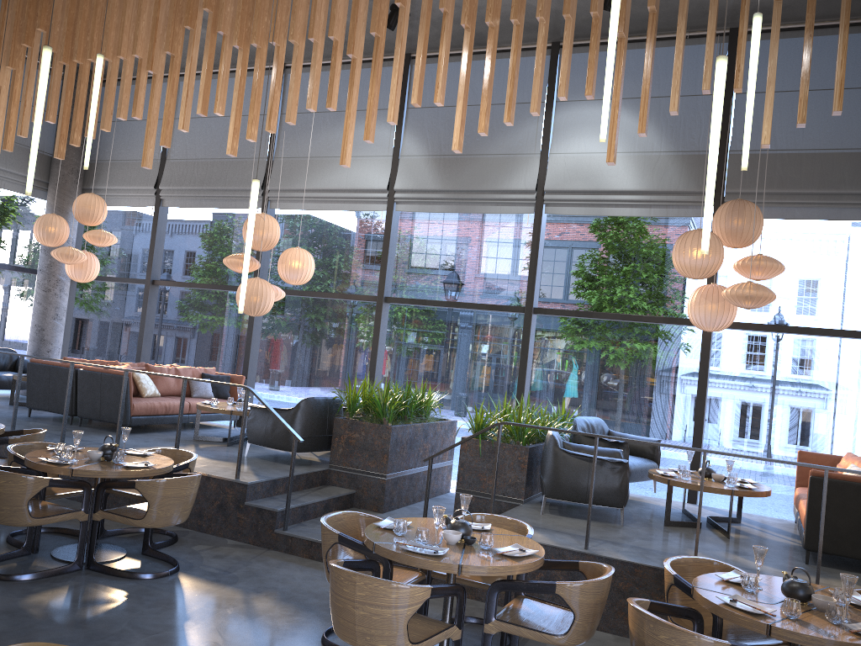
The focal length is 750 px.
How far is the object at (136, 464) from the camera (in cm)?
576.1
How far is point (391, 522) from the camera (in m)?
4.66
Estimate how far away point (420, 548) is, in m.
4.16
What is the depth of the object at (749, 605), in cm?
372.8
